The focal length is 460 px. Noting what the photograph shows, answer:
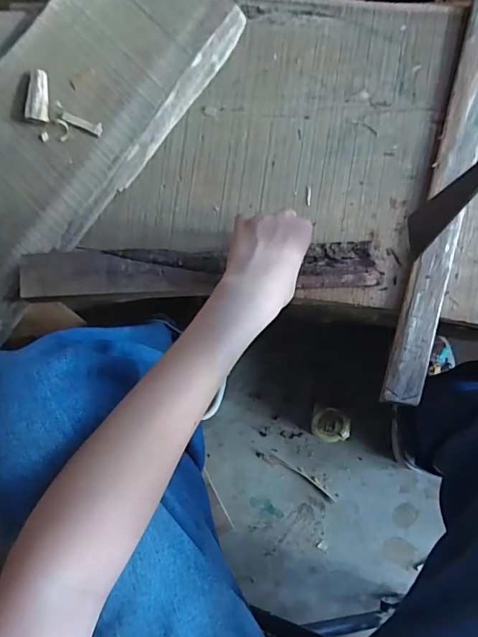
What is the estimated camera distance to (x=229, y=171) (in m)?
0.528

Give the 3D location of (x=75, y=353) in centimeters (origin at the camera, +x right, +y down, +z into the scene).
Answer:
(-12.1, 3.1, 33.7)

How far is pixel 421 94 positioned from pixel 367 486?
1.840 feet

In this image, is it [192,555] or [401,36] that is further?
[401,36]

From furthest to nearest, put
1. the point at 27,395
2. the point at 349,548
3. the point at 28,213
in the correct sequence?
the point at 349,548, the point at 28,213, the point at 27,395

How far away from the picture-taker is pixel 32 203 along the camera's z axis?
0.512 metres

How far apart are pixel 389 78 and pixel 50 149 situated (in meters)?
0.355

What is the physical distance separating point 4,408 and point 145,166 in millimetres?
322

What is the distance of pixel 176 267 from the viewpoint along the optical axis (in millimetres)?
482

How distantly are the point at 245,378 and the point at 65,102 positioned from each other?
469 millimetres

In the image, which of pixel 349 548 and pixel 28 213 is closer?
pixel 28 213

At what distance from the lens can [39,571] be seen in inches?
8.87

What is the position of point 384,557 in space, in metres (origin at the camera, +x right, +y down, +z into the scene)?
(0.253, 0.418, 0.716)

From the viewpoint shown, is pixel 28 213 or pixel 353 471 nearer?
pixel 28 213

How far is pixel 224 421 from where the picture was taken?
790mm

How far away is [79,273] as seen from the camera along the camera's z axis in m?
0.474

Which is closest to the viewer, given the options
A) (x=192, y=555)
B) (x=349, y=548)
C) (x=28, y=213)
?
(x=192, y=555)

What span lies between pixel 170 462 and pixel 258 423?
0.504m

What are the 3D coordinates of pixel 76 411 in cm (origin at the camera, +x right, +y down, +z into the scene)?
(-11.3, 6.8, 30.5)

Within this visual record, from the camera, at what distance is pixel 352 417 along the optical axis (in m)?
0.780

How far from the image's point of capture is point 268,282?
0.360 meters

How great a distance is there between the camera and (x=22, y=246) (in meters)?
0.503

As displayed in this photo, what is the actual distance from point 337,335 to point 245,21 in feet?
1.457
